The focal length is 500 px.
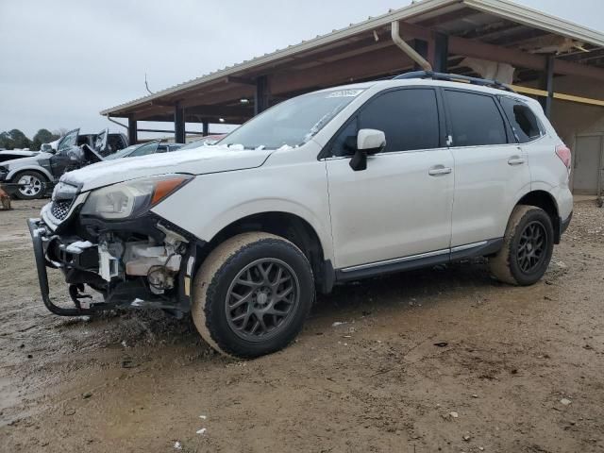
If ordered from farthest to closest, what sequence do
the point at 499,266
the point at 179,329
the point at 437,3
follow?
the point at 437,3 > the point at 499,266 > the point at 179,329

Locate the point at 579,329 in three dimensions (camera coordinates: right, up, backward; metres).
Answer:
(2.03, -0.75, -3.62)

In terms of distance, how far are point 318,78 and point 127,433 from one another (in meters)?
10.1

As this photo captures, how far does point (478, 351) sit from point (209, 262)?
181cm

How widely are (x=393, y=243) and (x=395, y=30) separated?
502 cm

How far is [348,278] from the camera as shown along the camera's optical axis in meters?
3.48

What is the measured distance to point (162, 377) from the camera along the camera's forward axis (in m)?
2.91

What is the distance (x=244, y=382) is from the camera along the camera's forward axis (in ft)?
9.25

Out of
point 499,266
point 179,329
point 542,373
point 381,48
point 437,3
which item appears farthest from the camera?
point 381,48

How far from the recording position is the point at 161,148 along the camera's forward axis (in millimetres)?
11984

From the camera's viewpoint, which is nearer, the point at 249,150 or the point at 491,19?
the point at 249,150

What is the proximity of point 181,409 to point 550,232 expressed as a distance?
388 cm

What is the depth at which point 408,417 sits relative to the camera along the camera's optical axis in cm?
244

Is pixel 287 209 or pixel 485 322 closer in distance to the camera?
pixel 287 209

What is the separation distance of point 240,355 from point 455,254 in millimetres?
2049

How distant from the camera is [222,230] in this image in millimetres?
3057

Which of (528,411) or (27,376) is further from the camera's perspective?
(27,376)

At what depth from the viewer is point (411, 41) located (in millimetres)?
8953

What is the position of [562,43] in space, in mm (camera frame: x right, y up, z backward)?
(4897, 3439, -9352)

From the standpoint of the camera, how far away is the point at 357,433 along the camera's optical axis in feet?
7.59

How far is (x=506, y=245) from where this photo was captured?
14.8 ft

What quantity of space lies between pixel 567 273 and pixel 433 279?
1.52 m

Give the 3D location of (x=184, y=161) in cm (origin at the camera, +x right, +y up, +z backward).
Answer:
(-71, 39, -299)
